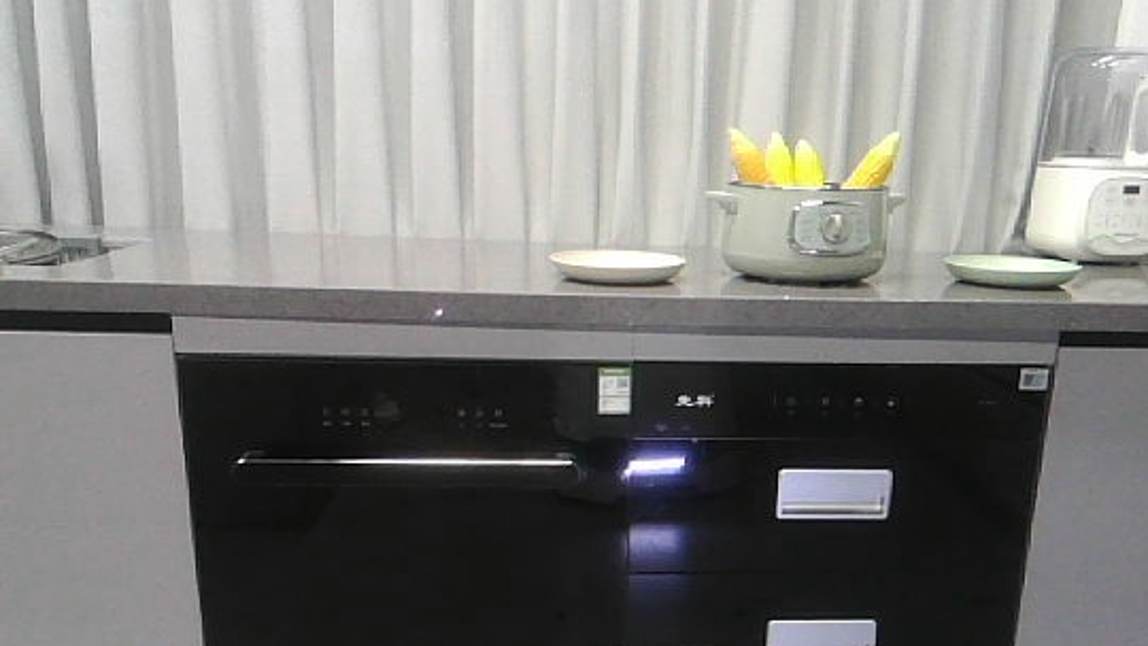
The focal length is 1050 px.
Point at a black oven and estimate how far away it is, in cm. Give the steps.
Position in the image: (432, 538)
Endpoints: (198, 560), (1021, 569)
Size in the image = √((1021 - 198)² + (569 - 560)²) = 823 px
Actual size ≈ 115.4 cm
Depth = focal length × actual size / size in the image = 1050 × 115.4 / 823 = 147.2 cm
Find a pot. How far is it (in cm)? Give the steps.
Position in the image: (791, 234)
Endpoints: (724, 231), (886, 236)
Size in the image = √((886 - 724)² + (236 - 231)²) = 162 px
Actual size ≈ 22.9 cm
Depth = focal length × actual size / size in the image = 1050 × 22.9 / 162 = 148.4 cm
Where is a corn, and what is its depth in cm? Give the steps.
Position in the image: (876, 164)
Endpoints: (859, 188), (900, 136)
Size in the image = √((900 - 859)² + (188 - 136)²) = 66 px
Actual size ≈ 9.6 cm
Depth = focal length × actual size / size in the image = 1050 × 9.6 / 66 = 152.7 cm
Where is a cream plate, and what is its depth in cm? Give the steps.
Position in the image: (592, 266)
Endpoints: (558, 266), (683, 266)
Size in the image = 683 - 558 = 125 px
Actual size ≈ 17.4 cm
Depth = focal length × actual size / size in the image = 1050 × 17.4 / 125 = 146.2 cm
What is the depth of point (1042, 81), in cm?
192.7
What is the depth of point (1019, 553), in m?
1.541
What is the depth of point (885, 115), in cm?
194.2
